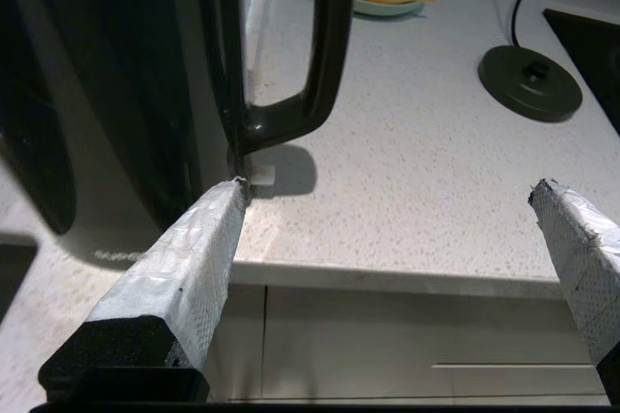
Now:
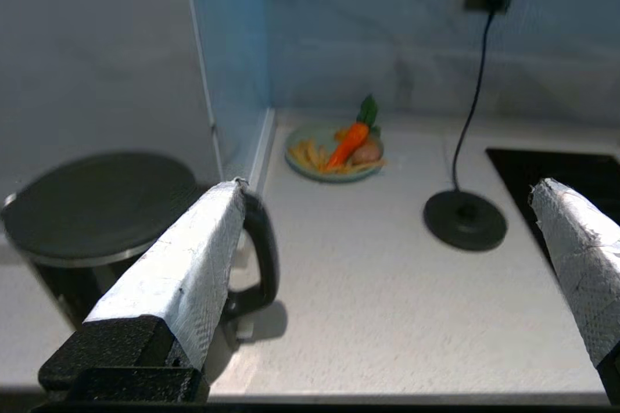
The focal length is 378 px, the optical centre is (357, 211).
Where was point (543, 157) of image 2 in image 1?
[608, 29]
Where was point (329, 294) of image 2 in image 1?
[370, 148]
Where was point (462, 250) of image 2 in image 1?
[527, 117]
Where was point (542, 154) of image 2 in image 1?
[608, 26]
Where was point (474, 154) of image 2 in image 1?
[531, 12]
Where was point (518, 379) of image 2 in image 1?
hidden
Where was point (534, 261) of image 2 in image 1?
[610, 141]
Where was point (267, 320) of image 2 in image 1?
[288, 170]
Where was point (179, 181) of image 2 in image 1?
out of view
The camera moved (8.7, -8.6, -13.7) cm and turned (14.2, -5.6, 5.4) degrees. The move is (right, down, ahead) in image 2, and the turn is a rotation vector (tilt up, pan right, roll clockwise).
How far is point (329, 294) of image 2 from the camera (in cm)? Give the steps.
Match in image 1: (370, 148)
Lens distortion: small
With the camera's turn undone = (370, 148) rotated by (-14.2, 5.6, -5.4) degrees = (405, 239)
Shift in x = 405 - 329 = 76 px
Pixels from centre = 405 - 357 = 48 px
Depth = (focal length * move right - pixels from centre * move ahead) / shift = (378 * 8.7 - 48 * (-13.7)) / 76 = (3288.6 - (-657.6)) / 76 = 3946.2 / 76 = 51.9 cm
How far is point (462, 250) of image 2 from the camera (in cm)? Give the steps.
Match in image 1: (527, 117)
Lens distortion: small
With the camera's turn undone = (527, 117) rotated by (-14.2, 5.6, -5.4) degrees = (561, 193)
Shift in x = 561 - 462 = 99 px
Pixels from centre = 561 - 357 = 204 px
Depth = (focal length * move right - pixels from centre * move ahead) / shift = (378 * 8.7 - 204 * (-13.7)) / 99 = (3288.6 - (-2794.8)) / 99 = 6083.4 / 99 = 61.4 cm
